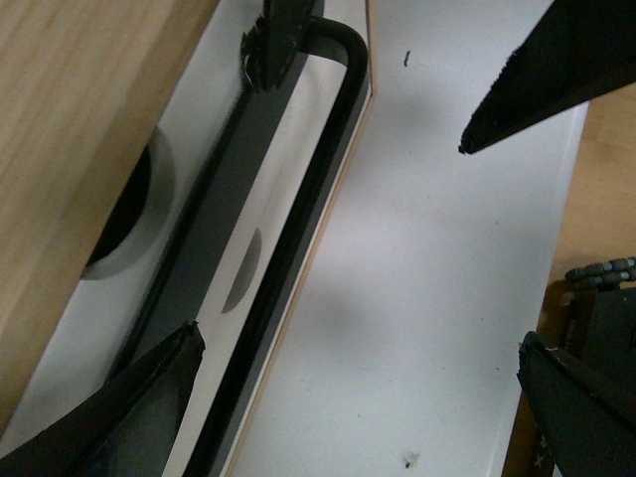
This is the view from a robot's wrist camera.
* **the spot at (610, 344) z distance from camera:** 751 millimeters
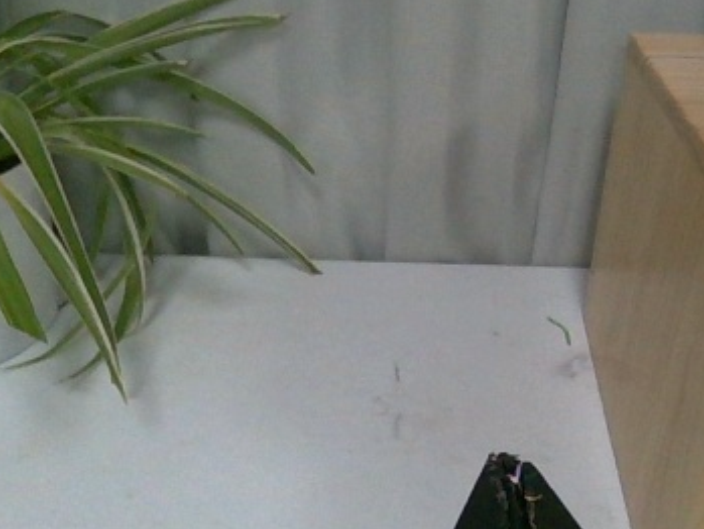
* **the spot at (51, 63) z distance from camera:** 538 millimeters
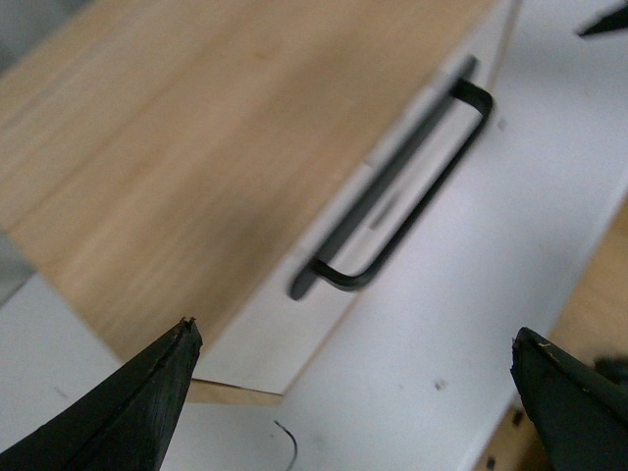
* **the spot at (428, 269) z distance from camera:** 386 millimeters
